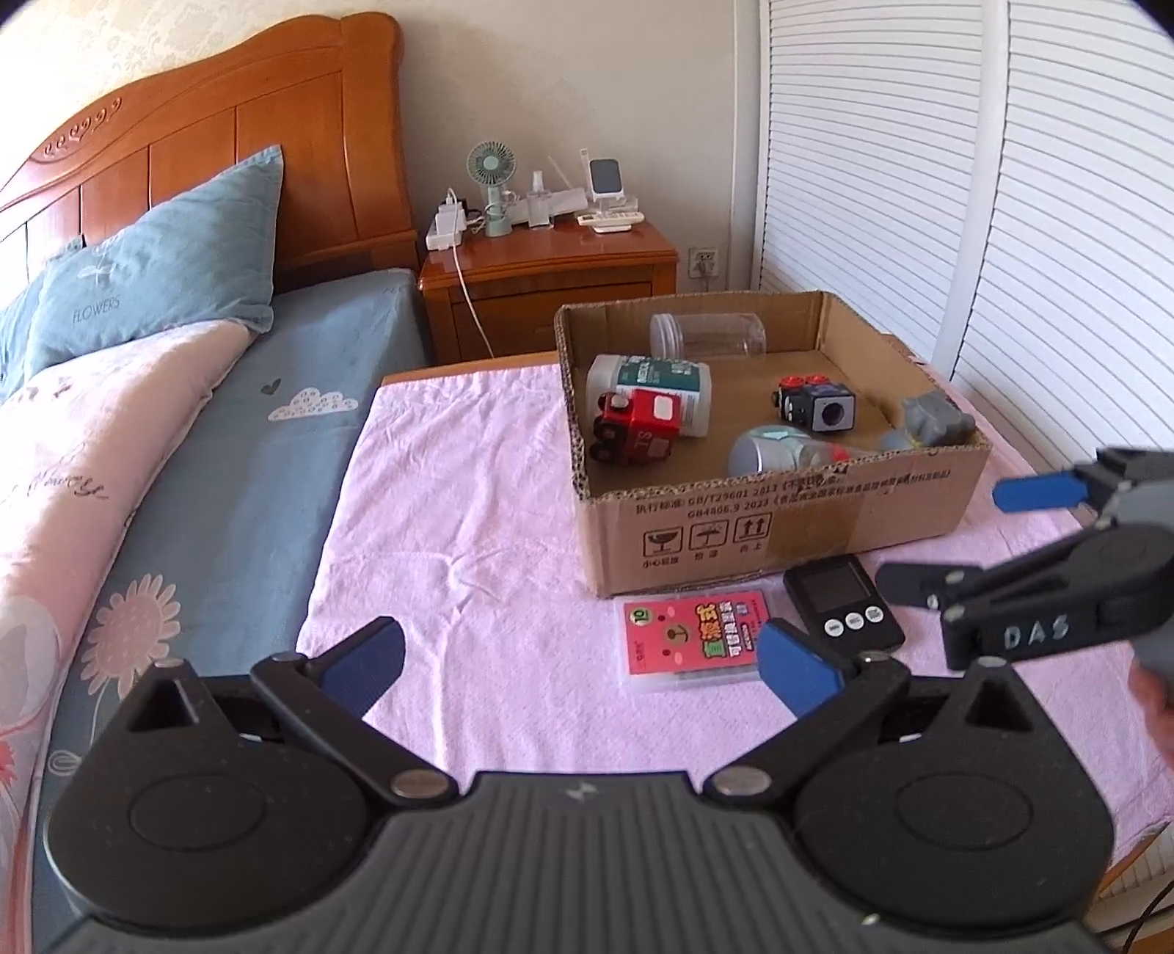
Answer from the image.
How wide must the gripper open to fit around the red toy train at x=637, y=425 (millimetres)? The red toy train at x=637, y=425: about 51 millimetres.
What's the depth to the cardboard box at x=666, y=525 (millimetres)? Somewhere near 264 millimetres.
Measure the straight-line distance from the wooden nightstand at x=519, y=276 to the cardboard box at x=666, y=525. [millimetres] ~776 millimetres
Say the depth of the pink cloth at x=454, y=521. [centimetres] Roughly 36 centimetres from the viewpoint.
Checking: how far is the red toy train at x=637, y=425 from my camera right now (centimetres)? Estimated at 32 centimetres.
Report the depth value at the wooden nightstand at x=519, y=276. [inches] I'd say 36 inches.
